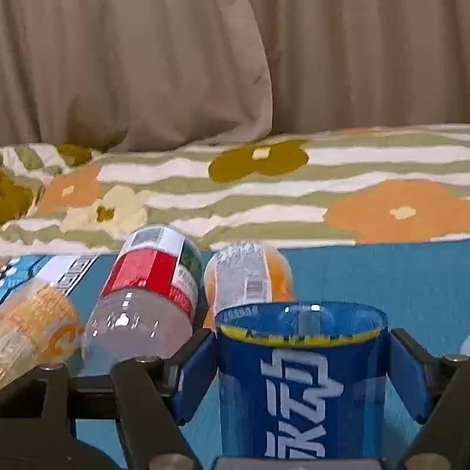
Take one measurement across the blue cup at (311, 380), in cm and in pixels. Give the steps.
Real size ≈ 5.0 cm
Edge pixels: (219, 381), (385, 380)
Size in pixels = √((385 − 219)² + (381 − 380)²) = 166 px
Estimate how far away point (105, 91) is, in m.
1.379
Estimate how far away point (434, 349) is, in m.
0.245
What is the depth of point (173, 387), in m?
0.096
